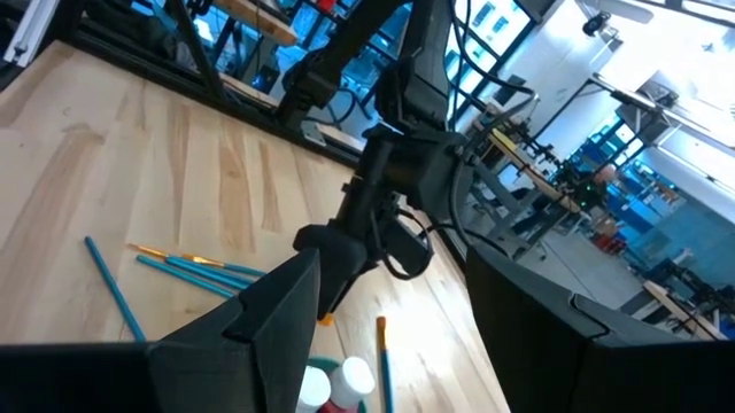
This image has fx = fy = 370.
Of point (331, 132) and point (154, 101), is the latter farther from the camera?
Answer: No
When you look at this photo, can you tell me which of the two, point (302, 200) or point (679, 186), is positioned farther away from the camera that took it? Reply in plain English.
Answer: Looks like point (679, 186).
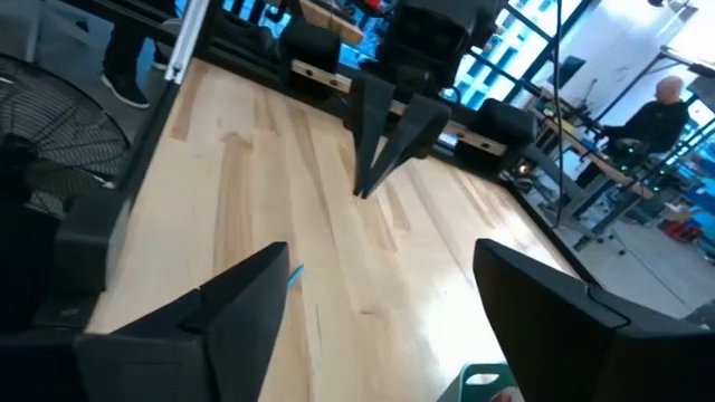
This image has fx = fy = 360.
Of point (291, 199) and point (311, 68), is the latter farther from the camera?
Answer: No
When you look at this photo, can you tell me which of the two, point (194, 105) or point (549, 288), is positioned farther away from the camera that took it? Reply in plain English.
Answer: Looks like point (194, 105).
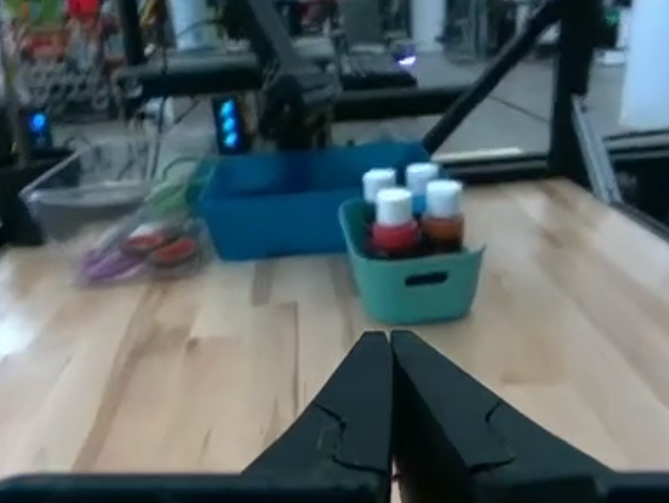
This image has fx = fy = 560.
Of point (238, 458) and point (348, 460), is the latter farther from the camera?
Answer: No
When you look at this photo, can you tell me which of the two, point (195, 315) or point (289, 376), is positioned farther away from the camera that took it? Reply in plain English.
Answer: Looks like point (195, 315).
